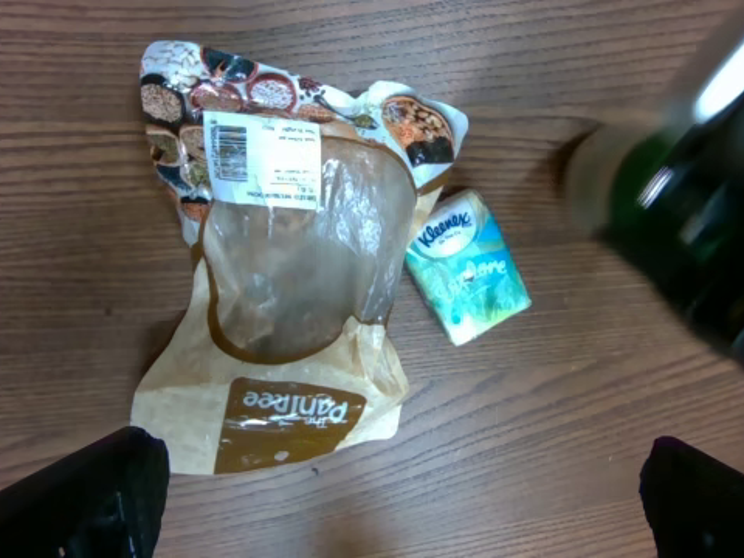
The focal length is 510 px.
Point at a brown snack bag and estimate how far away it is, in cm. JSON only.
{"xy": [303, 168], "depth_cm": 22.2}
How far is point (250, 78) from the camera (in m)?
0.211
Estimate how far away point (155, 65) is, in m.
0.203
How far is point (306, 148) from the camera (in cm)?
22.0
